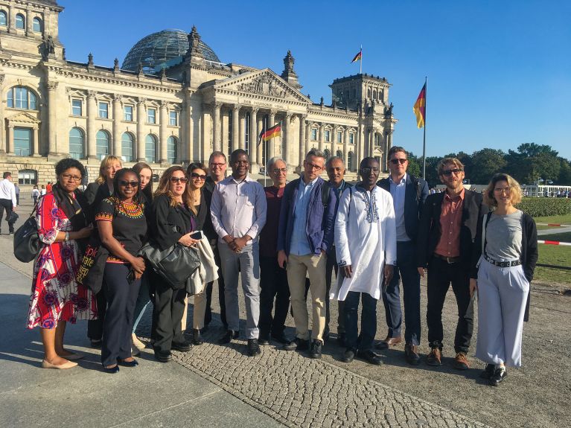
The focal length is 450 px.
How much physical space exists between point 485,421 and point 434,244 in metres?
2.18

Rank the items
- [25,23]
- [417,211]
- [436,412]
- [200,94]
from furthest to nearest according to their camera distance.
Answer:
[200,94], [25,23], [417,211], [436,412]

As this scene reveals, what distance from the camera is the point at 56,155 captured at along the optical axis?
153 ft

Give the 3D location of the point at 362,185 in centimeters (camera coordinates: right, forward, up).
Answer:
(97, 566, 36)

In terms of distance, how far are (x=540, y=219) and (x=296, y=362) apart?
33.4 m

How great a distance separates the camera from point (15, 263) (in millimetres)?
11172

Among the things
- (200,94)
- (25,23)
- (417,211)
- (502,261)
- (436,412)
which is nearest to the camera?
(436,412)

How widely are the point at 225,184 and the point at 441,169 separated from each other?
9.25ft

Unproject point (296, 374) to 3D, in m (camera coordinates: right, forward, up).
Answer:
(0.12, 4.87, -1.75)

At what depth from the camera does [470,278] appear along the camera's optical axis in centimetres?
536

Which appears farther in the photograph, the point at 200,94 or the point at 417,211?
the point at 200,94

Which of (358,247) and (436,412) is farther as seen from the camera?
(358,247)

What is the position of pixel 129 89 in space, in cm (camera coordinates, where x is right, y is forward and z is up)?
(-1839, 5297, 1470)

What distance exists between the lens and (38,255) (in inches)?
194

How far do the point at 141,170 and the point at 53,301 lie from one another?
1921 millimetres

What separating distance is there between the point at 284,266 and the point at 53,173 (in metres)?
47.4

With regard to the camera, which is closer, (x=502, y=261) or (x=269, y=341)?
(x=502, y=261)

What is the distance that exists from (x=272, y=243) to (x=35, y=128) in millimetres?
48657

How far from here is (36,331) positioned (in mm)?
6219

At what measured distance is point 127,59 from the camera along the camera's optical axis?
233ft

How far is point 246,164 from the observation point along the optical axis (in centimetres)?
609

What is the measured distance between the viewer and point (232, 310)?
6043 mm

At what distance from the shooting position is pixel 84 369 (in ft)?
16.2
